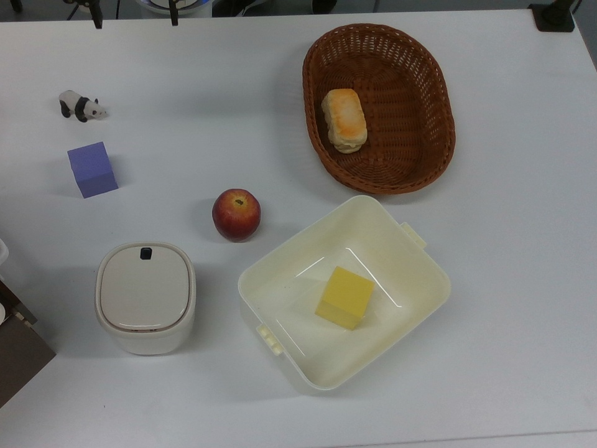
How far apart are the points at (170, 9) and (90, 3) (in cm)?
9.2
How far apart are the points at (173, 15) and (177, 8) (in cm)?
0.9
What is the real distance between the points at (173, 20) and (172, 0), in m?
0.034
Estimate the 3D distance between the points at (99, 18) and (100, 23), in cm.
0.8
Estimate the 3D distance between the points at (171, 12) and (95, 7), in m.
0.088
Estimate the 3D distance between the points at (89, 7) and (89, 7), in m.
0.001
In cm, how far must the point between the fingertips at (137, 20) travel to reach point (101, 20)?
4.3
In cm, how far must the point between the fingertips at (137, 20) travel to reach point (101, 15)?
4.4
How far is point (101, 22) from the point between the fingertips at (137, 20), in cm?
4.4
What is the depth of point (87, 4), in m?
0.640
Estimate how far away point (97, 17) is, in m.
0.659
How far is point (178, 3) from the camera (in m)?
0.646
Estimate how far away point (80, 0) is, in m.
0.640
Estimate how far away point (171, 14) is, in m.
0.657
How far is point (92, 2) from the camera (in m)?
0.636
